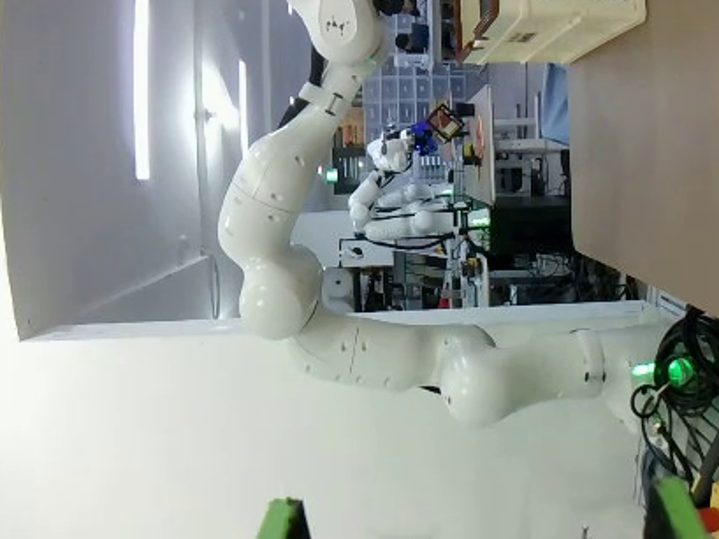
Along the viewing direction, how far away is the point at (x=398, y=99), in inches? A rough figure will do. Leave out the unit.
232

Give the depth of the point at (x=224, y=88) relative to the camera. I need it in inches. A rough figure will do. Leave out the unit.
170

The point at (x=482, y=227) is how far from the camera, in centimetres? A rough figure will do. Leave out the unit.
292

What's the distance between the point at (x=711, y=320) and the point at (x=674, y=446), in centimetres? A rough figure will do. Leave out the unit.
20

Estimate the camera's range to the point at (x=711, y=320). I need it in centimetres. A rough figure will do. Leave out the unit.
80

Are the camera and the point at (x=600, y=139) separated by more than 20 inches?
Yes.

